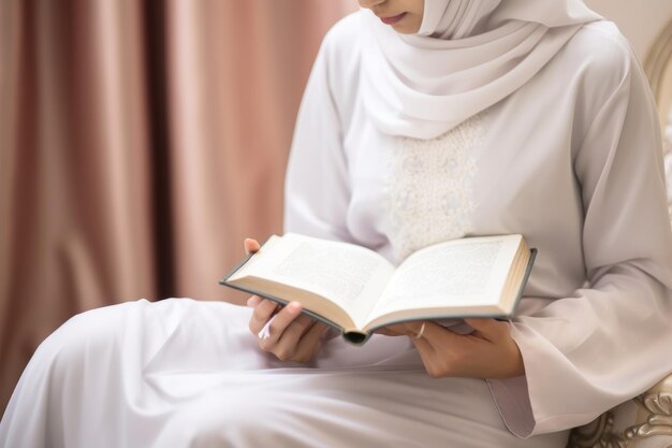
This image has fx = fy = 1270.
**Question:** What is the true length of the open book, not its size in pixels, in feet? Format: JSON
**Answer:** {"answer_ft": 1.0}

